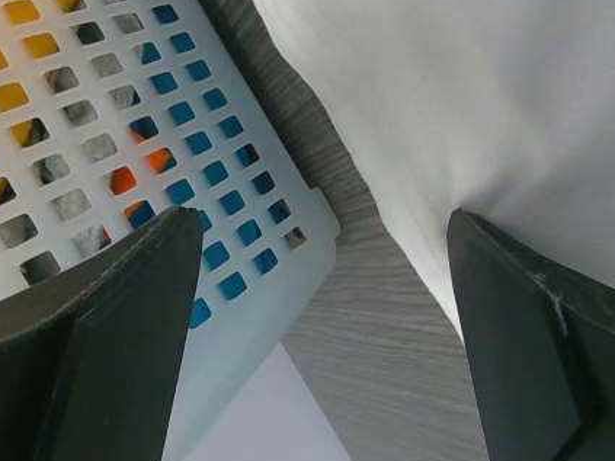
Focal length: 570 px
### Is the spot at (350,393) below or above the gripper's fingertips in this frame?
Below

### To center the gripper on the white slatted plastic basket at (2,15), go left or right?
Left

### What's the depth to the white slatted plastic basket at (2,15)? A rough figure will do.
15 centimetres

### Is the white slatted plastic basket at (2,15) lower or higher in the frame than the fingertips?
Higher

